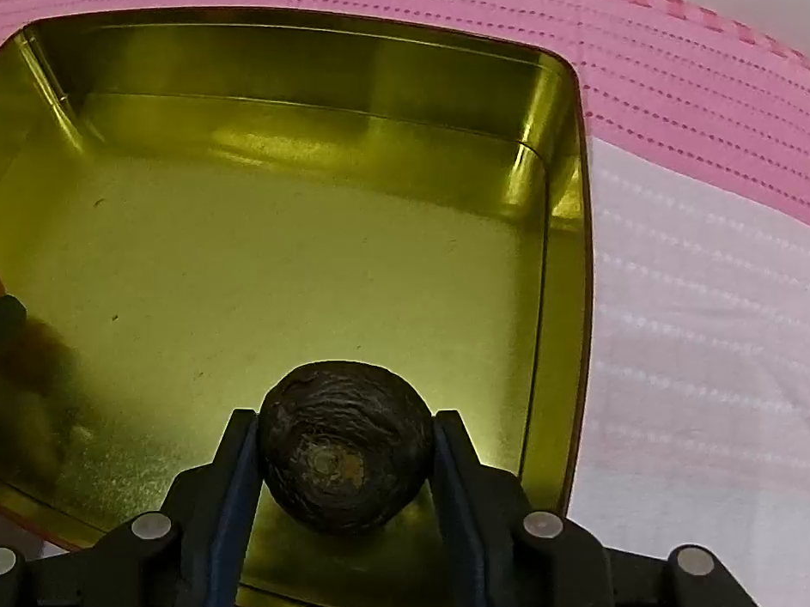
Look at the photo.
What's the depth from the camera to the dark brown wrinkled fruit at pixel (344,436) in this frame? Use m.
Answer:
About 0.102 meters
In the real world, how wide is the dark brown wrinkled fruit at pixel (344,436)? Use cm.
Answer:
About 3.6 centimeters
